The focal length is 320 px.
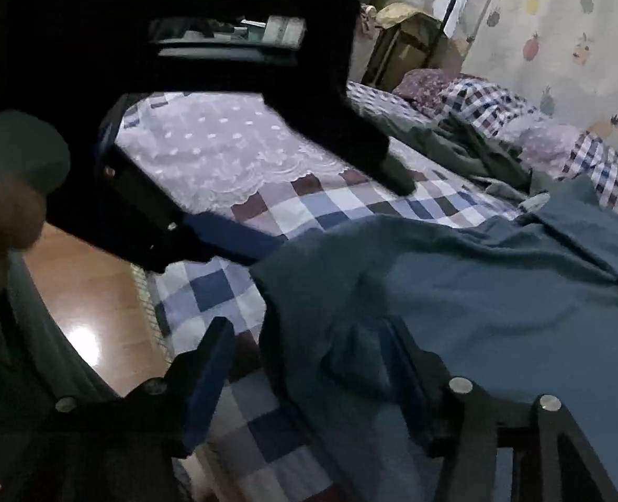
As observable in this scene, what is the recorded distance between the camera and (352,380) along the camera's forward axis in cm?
14.8

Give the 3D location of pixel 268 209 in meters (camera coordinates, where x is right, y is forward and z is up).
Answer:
(-0.028, 0.224, 0.029)

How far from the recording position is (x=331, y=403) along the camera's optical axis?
0.143 m

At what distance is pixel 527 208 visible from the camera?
1.401 feet

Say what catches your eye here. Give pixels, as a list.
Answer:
- fruit-print cloth (592, 23)

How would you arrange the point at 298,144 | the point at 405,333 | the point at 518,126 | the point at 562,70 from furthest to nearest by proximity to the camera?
the point at 562,70
the point at 518,126
the point at 298,144
the point at 405,333

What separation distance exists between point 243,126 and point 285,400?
25.7 centimetres

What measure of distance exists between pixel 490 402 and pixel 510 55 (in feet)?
5.447

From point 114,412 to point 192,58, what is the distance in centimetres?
9.2

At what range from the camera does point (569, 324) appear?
193 mm

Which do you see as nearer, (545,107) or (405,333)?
(405,333)

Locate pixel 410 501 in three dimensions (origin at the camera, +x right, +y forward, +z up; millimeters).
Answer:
(46, 108, -114)

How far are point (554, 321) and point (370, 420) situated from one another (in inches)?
6.70

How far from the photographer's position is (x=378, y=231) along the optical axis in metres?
0.193

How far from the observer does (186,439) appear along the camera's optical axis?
64 mm

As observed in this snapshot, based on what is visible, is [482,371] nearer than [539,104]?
Yes

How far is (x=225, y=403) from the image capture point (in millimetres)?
148

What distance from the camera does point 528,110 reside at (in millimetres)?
864
